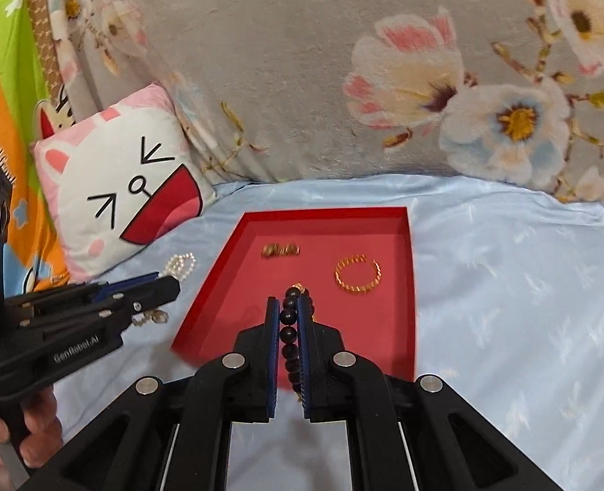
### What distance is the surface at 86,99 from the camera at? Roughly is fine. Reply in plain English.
Approximately 18 inches.

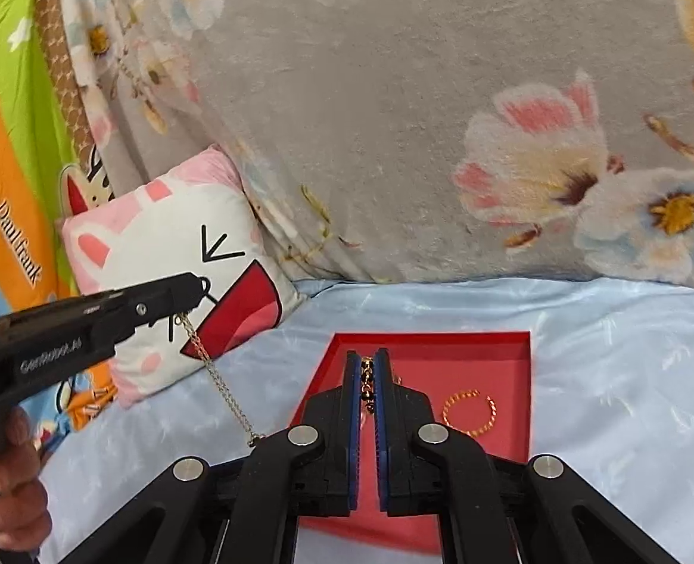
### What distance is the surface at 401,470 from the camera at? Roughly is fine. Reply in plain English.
Approximately 3 inches.

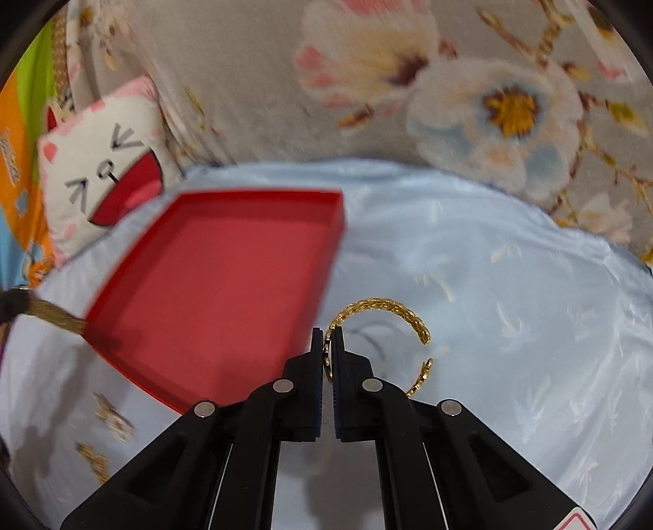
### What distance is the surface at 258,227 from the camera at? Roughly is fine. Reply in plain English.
Approximately 12 inches.

